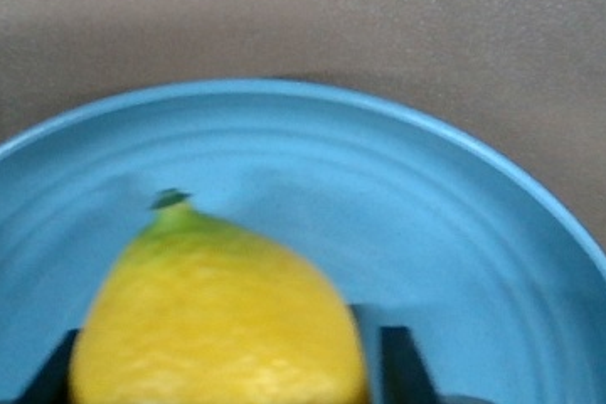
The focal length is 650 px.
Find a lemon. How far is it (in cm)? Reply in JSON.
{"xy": [221, 369], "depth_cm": 11.2}
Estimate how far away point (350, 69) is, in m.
0.161
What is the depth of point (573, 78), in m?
0.164
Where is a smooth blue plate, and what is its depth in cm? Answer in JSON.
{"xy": [483, 244], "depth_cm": 15.5}
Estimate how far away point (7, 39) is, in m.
0.157
